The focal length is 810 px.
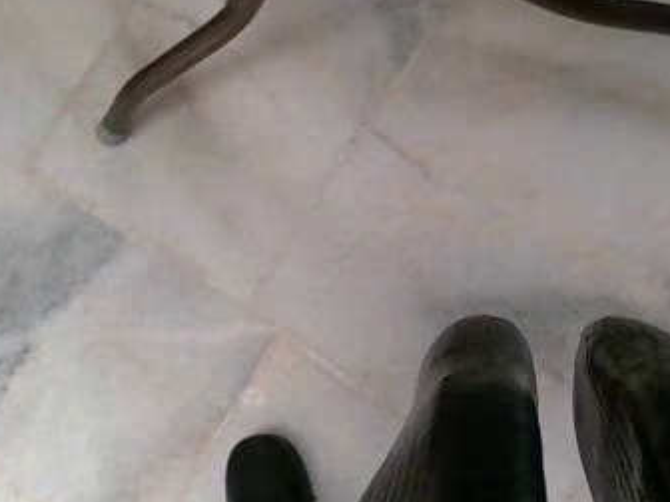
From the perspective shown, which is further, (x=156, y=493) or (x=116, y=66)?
(x=116, y=66)

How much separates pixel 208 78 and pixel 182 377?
0.283 m

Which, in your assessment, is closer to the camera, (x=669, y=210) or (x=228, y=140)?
(x=669, y=210)

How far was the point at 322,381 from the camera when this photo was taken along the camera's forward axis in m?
0.688

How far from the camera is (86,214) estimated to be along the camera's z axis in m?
0.800

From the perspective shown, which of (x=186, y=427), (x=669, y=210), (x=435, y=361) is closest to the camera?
(x=435, y=361)

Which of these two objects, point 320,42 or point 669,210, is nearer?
point 669,210

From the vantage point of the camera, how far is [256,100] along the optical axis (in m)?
0.770

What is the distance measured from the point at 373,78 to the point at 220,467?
1.209 ft

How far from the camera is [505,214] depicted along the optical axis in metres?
0.674

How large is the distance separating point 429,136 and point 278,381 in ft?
0.823

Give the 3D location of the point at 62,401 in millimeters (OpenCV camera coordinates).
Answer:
(-245, 138, 761)

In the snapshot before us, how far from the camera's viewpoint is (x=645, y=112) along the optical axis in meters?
0.657

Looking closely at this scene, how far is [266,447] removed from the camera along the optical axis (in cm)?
67.1

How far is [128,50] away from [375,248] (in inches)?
13.13

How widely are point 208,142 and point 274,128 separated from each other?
0.065m

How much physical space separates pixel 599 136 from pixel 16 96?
58.1 centimetres

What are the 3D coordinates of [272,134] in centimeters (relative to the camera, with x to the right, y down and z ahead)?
(-5.5, -10.6, 75.7)

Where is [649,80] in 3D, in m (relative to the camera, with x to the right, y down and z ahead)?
(0.266, -0.145, 0.662)

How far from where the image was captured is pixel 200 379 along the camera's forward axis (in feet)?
2.372

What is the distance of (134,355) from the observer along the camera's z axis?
2.455 ft

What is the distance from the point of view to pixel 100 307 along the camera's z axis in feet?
2.529

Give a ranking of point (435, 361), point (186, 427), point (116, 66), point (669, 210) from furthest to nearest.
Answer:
point (116, 66) → point (186, 427) → point (669, 210) → point (435, 361)
